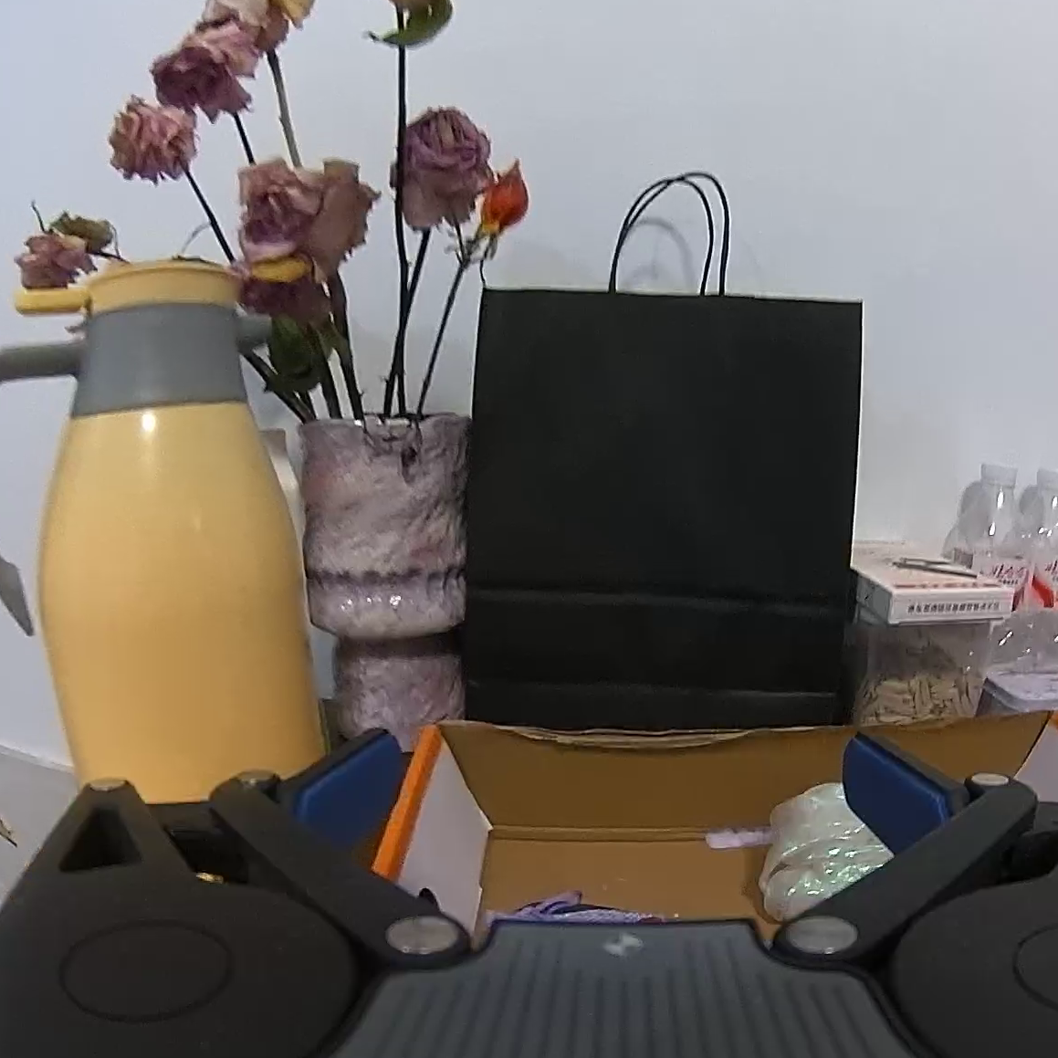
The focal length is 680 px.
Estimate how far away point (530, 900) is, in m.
0.28
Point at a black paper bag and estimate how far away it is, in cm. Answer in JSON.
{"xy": [661, 491], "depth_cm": 42.9}
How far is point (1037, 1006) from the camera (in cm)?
4.3
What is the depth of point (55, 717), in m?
0.60
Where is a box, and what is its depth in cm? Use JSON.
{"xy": [504, 817], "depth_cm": 32.3}
